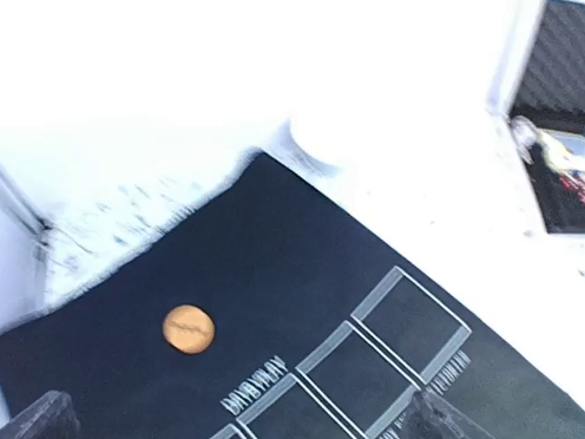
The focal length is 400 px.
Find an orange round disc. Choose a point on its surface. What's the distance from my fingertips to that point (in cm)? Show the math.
Where the fingertips would meet: at (240, 419), depth ≈ 9.4 cm
Orange round disc: at (188, 326), depth ≈ 42.1 cm
Forward = object depth - fingertip depth = 42.1 - 9.4 = 32.7 cm
Right of the fingertips ≈ -5.5 cm
Down from the fingertips ≈ 6.7 cm
Distance = √(forward² + right² + down²) = √(32.7² + (-5.5)² + 6.7²) = 33.8 cm
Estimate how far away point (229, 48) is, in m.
0.426
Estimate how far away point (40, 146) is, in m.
0.482
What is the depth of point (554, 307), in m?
0.347
